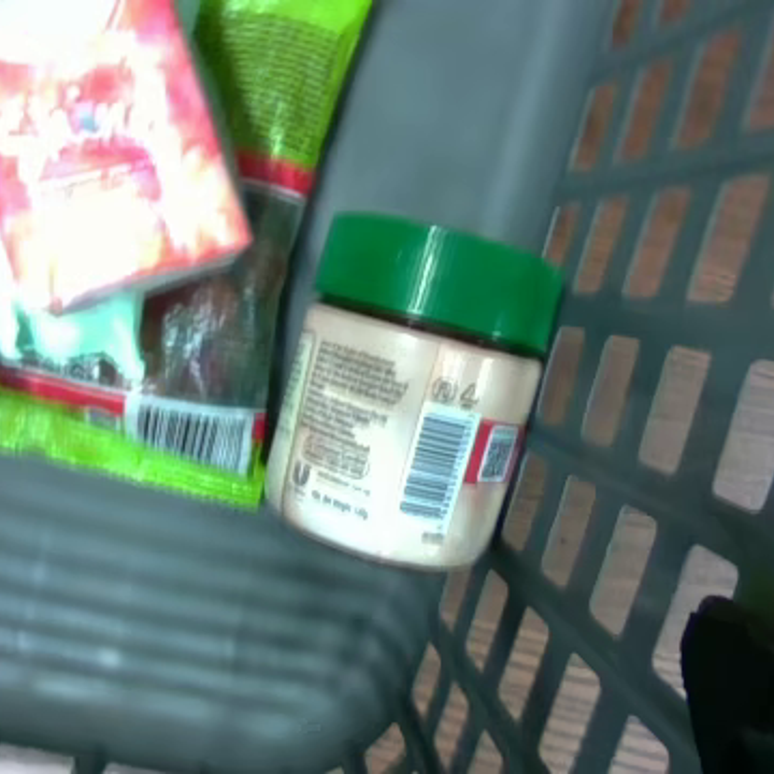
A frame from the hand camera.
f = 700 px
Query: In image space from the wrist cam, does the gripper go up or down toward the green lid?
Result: Move the hand up.
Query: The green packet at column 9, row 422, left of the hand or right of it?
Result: I'm going with left.
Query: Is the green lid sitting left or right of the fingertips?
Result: Right, that's it.
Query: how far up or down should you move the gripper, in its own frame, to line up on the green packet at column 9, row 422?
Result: It's 2.6 cm down.
